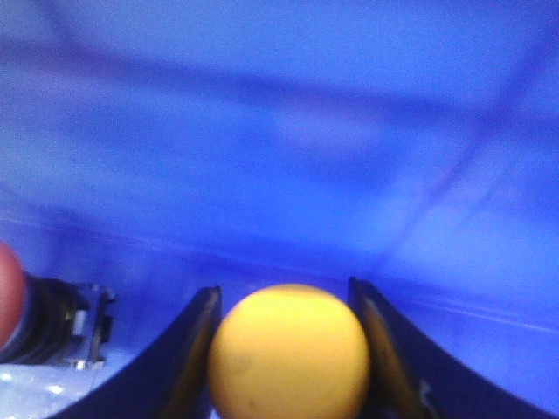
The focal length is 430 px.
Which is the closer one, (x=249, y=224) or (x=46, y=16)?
(x=46, y=16)

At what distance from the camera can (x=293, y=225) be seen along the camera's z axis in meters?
0.131

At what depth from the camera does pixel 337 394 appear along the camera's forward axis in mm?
69

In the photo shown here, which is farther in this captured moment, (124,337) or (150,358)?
(124,337)

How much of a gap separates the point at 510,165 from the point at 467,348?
11.7 cm

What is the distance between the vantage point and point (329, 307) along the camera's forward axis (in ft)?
0.315

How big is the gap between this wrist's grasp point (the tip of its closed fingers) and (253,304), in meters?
0.022

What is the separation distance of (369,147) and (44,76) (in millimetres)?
65

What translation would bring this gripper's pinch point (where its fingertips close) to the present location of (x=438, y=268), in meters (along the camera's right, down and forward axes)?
(0.049, -0.010, 0.022)

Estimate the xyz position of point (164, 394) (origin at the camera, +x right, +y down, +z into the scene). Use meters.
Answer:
(-0.017, 0.030, 0.067)

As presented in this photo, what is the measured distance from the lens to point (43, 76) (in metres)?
0.085

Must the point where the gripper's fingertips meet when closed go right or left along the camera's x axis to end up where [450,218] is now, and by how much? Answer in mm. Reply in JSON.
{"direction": "right", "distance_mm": 39}

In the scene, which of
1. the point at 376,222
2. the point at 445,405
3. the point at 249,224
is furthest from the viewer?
the point at 249,224

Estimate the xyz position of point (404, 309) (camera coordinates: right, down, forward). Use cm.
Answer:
(5.2, 4.4, 17.5)

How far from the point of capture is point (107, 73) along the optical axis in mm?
80

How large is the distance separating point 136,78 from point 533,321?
0.172 metres

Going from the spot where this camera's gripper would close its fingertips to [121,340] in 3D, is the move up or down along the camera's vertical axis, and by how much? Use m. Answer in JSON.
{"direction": "down", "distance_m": 0.024}

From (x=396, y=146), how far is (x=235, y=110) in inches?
1.23

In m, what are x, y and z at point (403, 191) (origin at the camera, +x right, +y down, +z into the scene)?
(0.029, -0.002, 0.098)

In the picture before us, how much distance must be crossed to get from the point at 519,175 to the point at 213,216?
8.7 cm

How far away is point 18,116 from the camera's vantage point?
10.3cm

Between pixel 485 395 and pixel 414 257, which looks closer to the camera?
pixel 485 395

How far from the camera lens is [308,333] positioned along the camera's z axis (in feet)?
0.283

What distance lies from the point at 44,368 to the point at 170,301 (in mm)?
55

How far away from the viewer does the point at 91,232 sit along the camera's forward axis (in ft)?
0.612

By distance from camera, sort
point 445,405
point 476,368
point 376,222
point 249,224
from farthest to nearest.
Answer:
point 476,368 → point 249,224 → point 376,222 → point 445,405

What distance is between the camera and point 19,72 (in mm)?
86
